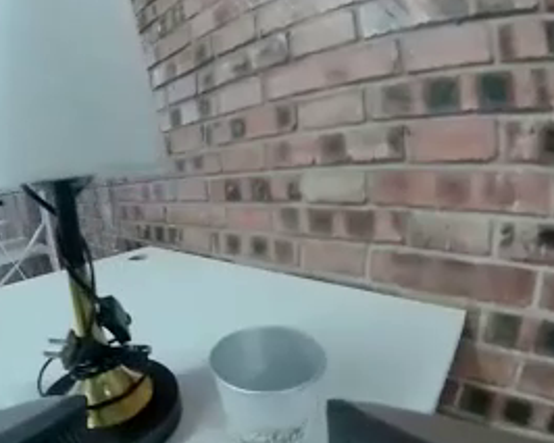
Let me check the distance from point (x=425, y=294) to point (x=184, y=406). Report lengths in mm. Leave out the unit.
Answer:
365
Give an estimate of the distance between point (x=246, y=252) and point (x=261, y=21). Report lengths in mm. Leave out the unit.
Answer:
446
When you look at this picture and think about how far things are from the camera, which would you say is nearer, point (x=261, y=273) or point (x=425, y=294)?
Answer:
point (x=425, y=294)
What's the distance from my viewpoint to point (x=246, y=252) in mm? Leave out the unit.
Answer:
649
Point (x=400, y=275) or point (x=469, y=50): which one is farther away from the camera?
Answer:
point (x=400, y=275)
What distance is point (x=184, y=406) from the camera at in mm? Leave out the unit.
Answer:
243
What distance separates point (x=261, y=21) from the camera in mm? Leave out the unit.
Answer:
528
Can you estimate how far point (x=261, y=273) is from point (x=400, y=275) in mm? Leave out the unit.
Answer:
256
